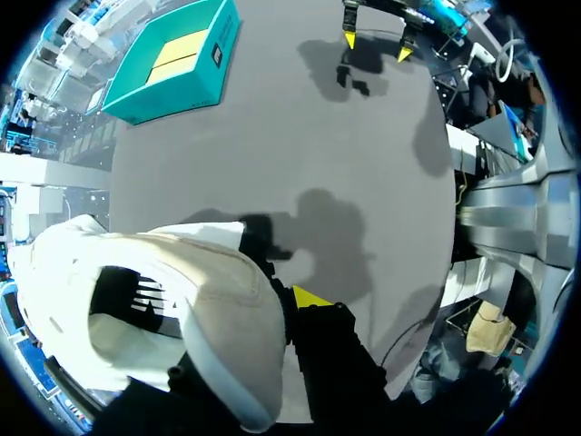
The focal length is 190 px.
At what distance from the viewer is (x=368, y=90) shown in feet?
1.17

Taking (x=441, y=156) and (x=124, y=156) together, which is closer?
(x=441, y=156)

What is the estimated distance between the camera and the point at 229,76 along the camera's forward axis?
371mm

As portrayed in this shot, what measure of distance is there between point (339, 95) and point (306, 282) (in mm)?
420

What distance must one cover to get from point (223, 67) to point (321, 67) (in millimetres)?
241

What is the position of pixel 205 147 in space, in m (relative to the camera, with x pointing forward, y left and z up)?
(0.380, 0.174, 0.154)

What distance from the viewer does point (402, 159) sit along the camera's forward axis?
0.36m

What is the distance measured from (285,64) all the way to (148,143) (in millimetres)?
405

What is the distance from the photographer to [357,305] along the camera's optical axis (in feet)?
1.23

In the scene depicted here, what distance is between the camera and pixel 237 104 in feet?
1.23

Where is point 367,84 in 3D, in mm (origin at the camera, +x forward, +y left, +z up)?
(357, -203, 325)

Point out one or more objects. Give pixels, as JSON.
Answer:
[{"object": "shoe", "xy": [182, 299]}]

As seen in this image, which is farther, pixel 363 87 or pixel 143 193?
pixel 143 193

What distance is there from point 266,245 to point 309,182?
15.2 centimetres

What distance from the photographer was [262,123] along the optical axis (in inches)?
14.69

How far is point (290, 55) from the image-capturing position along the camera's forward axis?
363mm

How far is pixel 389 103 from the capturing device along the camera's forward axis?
356mm
